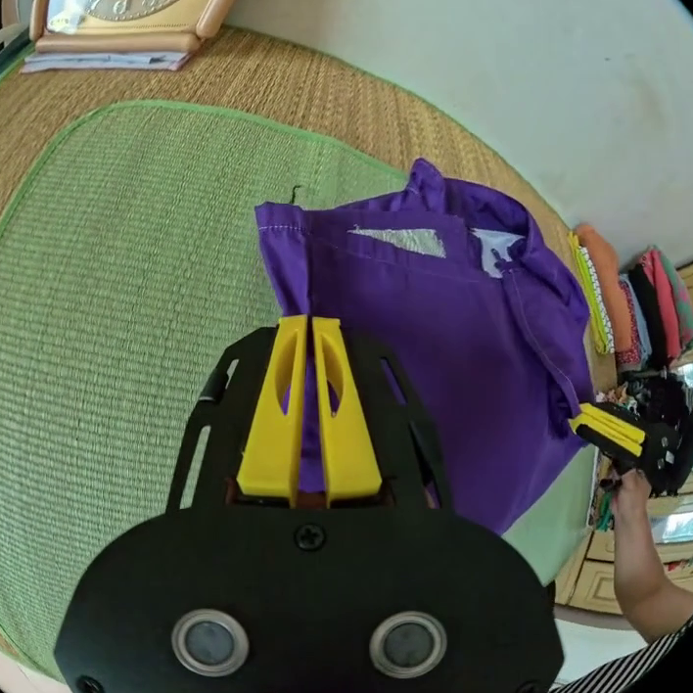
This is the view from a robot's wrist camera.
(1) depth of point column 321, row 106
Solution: approximately 281 mm
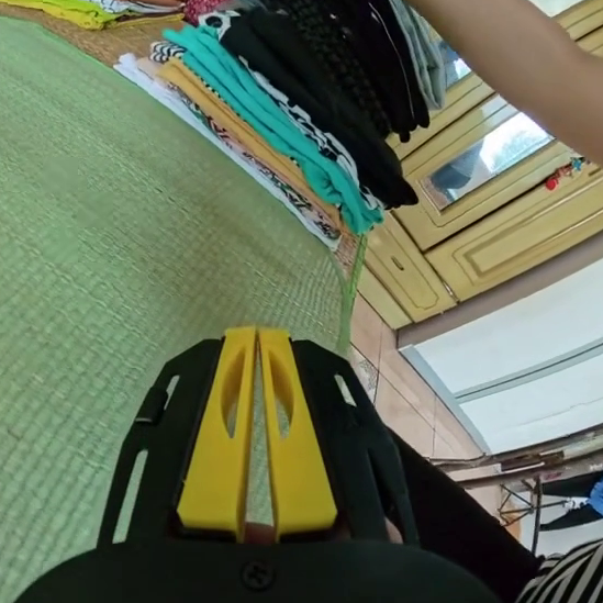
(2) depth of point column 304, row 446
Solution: approximately 74 mm
